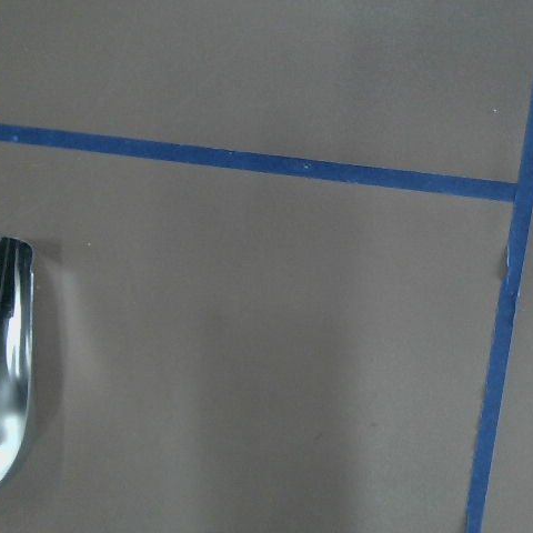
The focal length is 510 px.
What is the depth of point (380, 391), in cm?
28.9
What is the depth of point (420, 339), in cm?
28.5
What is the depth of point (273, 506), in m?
0.300
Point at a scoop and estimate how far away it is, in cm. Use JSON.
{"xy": [8, 255], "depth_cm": 29.3}
